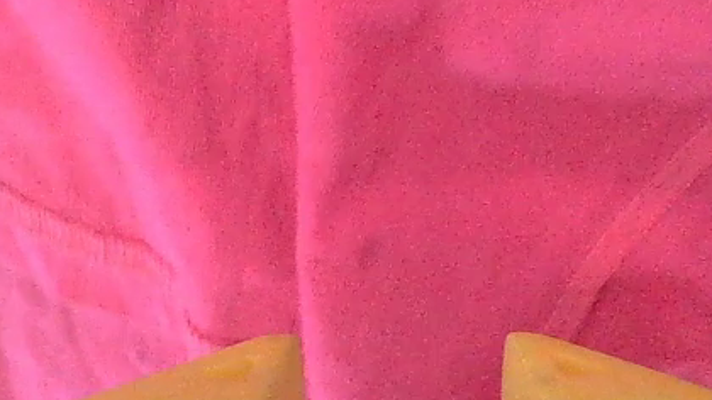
<question>how far to the fabric at [399, 39] from gripper tips in each direction
Round it. Use a full sentence.</question>
<answer>Relative to the gripper's fingertips, the fabric at [399, 39] is positioned 0.00 meters left, 0.03 meters up and 0.05 meters forward.</answer>
